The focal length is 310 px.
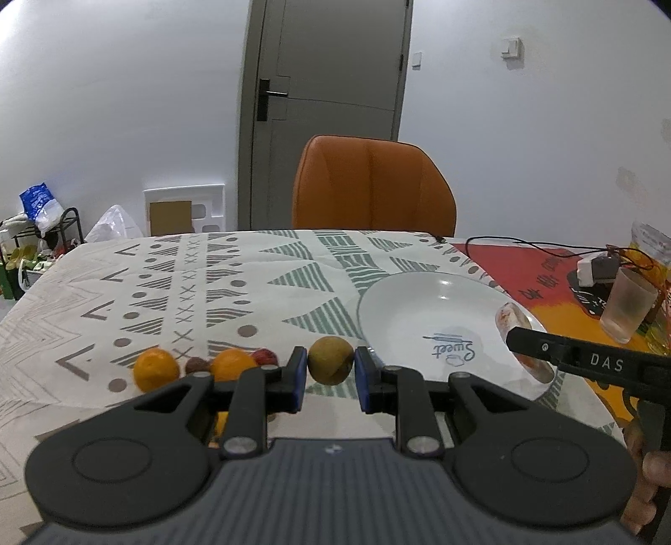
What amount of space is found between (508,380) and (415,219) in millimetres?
670

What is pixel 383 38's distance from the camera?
1.371 meters

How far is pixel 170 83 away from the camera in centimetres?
121.8

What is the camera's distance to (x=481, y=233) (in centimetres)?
114.1

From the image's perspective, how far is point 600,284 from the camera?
50.8 cm

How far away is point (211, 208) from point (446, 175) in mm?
1226

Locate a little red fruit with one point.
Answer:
[265,356]

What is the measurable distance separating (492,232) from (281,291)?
1.009 m

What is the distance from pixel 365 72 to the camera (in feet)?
4.783

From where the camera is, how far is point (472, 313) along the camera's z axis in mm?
341

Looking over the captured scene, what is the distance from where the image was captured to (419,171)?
2.741ft

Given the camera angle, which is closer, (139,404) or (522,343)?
(139,404)

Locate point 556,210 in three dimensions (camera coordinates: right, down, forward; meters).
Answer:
(0.702, -0.219, 0.780)

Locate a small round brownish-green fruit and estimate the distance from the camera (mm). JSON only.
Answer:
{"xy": [331, 366], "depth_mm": 138}

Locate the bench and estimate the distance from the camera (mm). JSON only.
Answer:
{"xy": [235, 289], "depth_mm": 357}

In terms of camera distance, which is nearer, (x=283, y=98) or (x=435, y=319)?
(x=435, y=319)

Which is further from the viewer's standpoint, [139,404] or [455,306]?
[455,306]

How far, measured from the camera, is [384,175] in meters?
0.826

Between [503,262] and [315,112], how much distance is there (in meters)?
1.374

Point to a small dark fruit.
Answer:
(196, 364)

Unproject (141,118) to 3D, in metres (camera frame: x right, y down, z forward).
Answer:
(-1.015, -0.855, 1.257)
